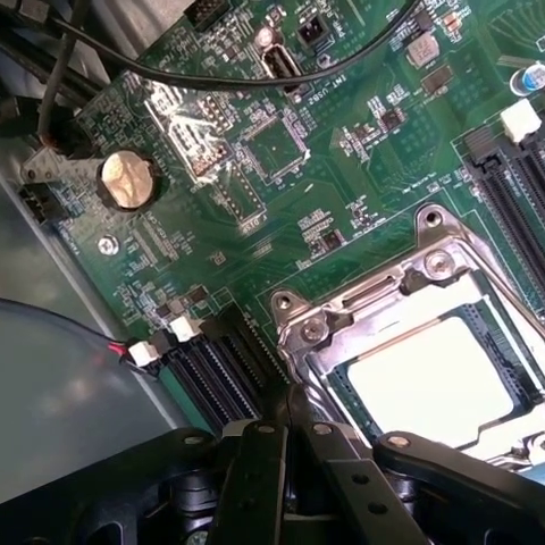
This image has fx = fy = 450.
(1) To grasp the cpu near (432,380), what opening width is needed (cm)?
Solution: 4.3 centimeters
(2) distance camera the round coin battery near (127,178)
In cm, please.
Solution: 15.7 centimeters
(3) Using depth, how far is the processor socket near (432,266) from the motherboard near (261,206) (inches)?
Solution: 2.3 inches
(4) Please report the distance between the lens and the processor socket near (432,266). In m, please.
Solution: 0.138 meters
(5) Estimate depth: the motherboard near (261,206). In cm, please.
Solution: 15.3 centimeters
